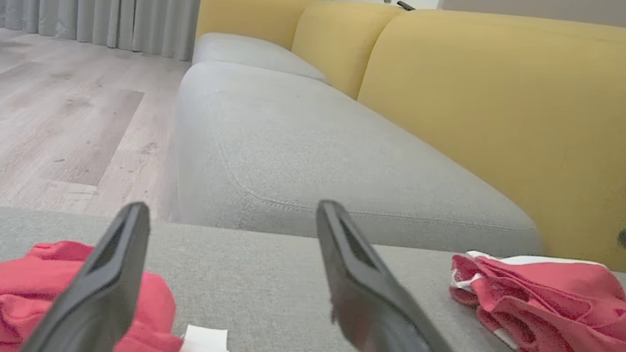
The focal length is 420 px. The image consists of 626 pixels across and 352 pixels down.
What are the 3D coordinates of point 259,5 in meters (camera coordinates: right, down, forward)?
(-0.334, -1.073, 2.642)

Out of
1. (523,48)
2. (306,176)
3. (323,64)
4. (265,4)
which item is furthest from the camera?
(265,4)

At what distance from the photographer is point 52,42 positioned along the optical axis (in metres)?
2.808

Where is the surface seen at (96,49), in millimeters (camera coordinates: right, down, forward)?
(-1626, -967, 2953)

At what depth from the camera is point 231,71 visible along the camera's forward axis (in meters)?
1.261

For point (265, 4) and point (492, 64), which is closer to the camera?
point (492, 64)

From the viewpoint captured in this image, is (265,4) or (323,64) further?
(265,4)

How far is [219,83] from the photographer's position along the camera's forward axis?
110.1 centimetres

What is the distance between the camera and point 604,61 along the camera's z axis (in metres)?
0.802

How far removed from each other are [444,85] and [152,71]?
210.4cm

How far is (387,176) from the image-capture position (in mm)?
722

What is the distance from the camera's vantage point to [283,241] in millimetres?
403

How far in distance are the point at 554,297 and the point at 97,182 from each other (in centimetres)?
113.8

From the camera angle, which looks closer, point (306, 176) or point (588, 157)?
point (306, 176)

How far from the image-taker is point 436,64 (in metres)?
1.243

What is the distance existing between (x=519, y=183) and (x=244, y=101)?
577 millimetres

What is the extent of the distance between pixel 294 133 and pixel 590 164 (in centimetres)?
48.8

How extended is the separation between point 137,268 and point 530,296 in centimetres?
29.9

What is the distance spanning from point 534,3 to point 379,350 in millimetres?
1577

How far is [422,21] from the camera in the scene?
1.410 m

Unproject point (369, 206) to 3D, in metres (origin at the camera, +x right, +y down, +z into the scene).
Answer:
(0.081, 0.045, 0.644)

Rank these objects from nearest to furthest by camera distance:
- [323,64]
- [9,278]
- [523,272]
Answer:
1. [9,278]
2. [523,272]
3. [323,64]

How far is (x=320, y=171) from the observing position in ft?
2.181
